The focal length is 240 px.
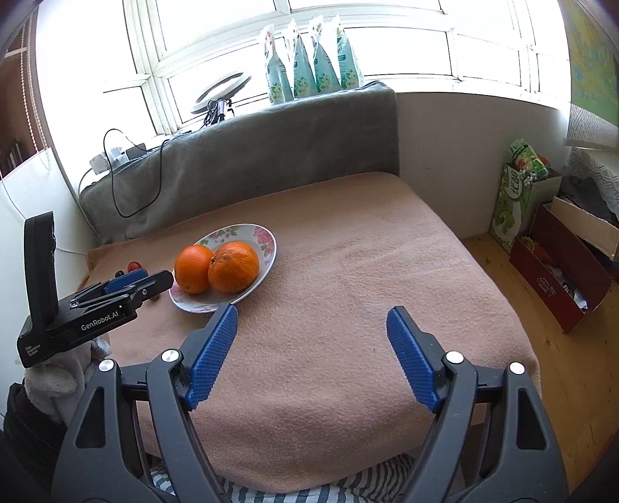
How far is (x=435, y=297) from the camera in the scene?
0.793 ft

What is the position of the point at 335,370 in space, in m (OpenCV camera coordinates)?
(0.025, 0.115, 0.213)

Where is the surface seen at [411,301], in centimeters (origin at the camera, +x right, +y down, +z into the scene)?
(11.5, 5.7, 25.0)

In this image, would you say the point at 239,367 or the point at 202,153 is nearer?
the point at 239,367

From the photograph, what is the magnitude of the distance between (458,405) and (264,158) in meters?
0.477

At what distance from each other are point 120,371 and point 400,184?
48.9 cm

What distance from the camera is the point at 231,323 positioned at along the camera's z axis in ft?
0.360

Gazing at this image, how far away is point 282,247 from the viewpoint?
0.377 m

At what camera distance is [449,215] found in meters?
0.585

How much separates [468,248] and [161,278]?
0.745 m

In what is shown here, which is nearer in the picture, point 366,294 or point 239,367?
point 239,367

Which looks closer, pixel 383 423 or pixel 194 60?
pixel 383 423

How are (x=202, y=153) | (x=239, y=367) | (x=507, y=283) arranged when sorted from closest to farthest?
(x=239, y=367), (x=202, y=153), (x=507, y=283)

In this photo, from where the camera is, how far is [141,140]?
33.85 inches

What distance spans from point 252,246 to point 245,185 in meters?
0.169

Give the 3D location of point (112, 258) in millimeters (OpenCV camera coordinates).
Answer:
(-546, 23, 502)

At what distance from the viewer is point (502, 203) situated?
0.527 m

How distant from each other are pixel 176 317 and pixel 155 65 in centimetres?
126.9

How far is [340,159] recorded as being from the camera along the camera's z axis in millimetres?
468

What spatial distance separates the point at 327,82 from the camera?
1.653ft

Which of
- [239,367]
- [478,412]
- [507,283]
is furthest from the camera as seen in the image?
[507,283]

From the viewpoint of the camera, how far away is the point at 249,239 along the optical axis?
15.17 inches
